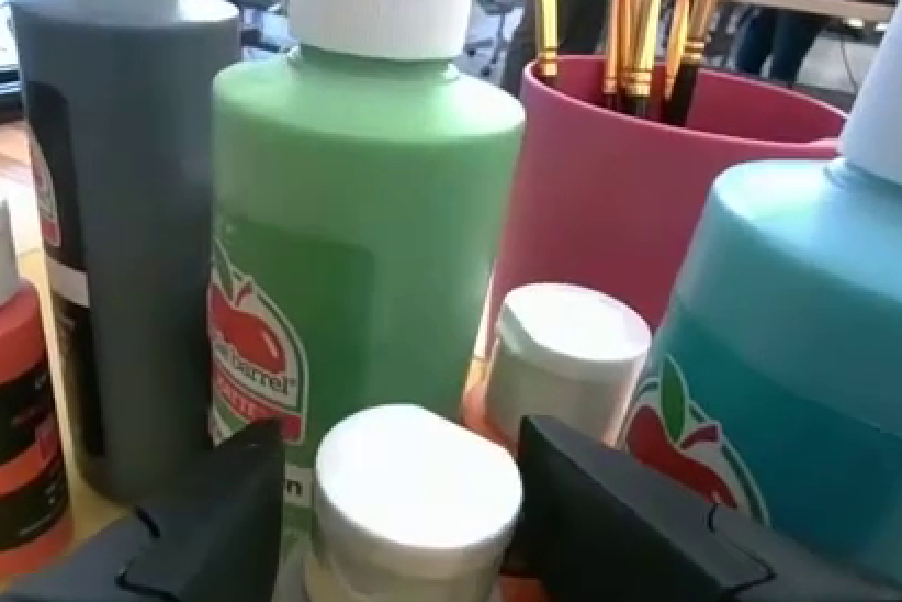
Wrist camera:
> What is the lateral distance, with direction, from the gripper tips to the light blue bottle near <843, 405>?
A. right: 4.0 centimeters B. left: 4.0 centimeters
A
